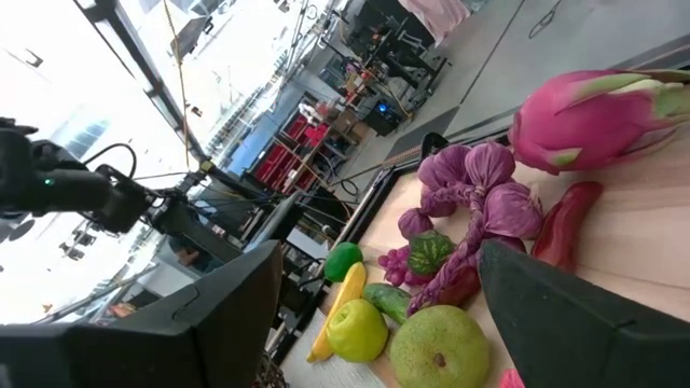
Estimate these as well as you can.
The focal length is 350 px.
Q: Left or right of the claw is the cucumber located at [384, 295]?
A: right
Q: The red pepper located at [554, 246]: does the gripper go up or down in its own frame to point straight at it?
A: down
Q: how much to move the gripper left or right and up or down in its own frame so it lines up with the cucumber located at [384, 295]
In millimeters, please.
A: right by 34 / down by 217
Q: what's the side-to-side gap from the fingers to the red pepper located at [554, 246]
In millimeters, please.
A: right by 148
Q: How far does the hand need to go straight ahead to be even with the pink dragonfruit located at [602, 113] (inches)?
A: 6
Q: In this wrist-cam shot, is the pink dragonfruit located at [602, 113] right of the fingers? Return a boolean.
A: True
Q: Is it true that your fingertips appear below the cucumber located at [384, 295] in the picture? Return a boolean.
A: False
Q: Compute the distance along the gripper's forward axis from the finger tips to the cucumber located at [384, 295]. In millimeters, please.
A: 269
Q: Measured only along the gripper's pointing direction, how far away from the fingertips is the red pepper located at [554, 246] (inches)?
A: 6
